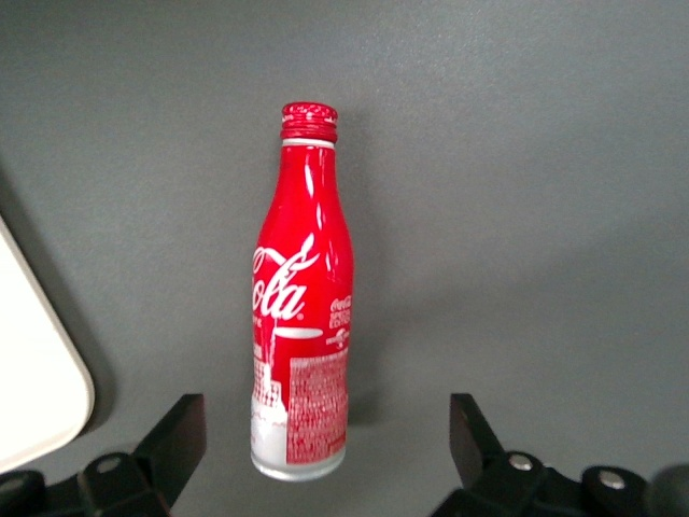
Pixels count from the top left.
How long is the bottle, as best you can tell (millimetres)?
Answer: 182 millimetres.
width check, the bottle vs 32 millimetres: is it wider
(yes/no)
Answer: Yes.
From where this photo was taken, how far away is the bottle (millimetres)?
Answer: 189 millimetres.
